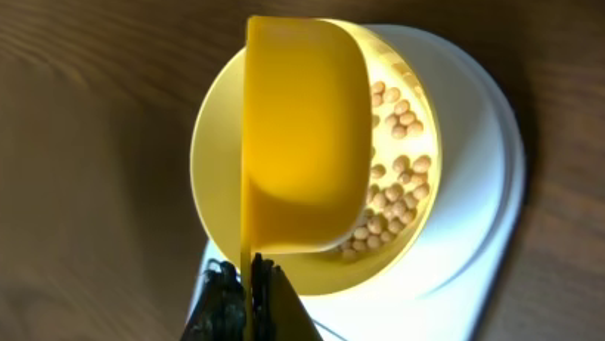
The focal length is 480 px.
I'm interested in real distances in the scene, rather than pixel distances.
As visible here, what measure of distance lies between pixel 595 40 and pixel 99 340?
15.10 inches

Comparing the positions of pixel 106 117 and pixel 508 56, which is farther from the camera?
pixel 106 117

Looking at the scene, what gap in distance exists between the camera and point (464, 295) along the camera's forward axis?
23.3 cm

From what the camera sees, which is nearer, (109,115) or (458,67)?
(458,67)

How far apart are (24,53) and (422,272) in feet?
1.507

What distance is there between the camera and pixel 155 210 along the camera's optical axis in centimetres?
35.9

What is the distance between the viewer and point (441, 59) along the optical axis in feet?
0.754

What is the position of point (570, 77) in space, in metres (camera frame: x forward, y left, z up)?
(0.241, -0.124, 0.044)

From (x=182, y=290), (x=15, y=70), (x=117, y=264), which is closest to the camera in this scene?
(x=182, y=290)

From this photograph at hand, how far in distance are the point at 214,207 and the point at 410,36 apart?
12.8 cm

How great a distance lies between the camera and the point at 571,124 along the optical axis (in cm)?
23.9

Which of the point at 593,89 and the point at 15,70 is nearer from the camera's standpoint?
the point at 593,89

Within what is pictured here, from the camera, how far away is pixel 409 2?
279 mm

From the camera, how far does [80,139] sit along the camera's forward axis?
0.411 metres

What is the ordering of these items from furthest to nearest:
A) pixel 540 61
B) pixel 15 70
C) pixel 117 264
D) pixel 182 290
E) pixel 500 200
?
pixel 15 70 → pixel 117 264 → pixel 182 290 → pixel 540 61 → pixel 500 200

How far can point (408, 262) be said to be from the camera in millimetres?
232

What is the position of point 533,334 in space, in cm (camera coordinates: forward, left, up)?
(24.0, -10.4, -7.4)

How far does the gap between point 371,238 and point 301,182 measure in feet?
0.417

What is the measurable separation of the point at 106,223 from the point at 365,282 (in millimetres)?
268

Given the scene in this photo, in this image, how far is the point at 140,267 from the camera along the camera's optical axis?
1.182ft

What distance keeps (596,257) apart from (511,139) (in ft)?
0.208

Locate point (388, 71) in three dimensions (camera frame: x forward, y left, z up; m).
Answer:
(0.206, -0.035, 0.042)

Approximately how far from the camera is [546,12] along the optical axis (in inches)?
9.72
